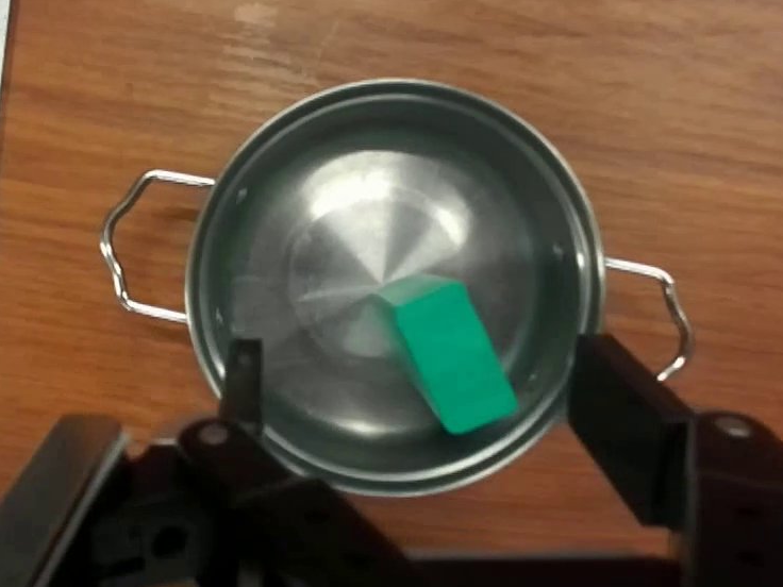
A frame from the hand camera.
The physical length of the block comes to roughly 40 millimetres.
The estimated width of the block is 20 millimetres.
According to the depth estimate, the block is 180 millimetres from the camera.
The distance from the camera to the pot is 204 millimetres.
